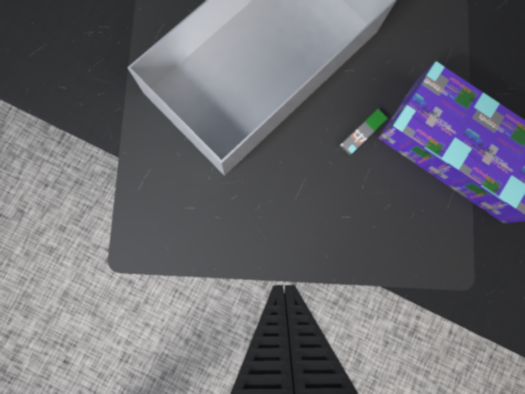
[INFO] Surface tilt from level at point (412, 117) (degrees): 0 deg
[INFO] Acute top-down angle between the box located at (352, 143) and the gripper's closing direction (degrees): 44 deg
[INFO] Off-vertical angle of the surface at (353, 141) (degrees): 90 deg
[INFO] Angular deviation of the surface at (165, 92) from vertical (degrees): 90 deg
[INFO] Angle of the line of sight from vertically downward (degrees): 8 deg
